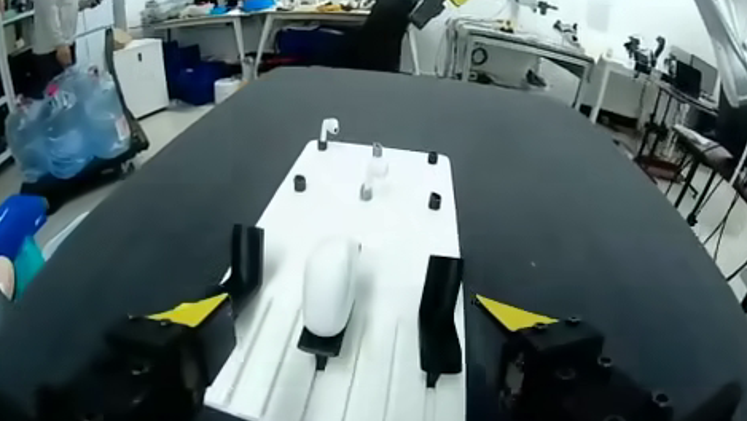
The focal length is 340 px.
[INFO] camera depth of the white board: 15 centimetres
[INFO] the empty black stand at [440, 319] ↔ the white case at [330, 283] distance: 6 centimetres
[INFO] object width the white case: 3 centimetres
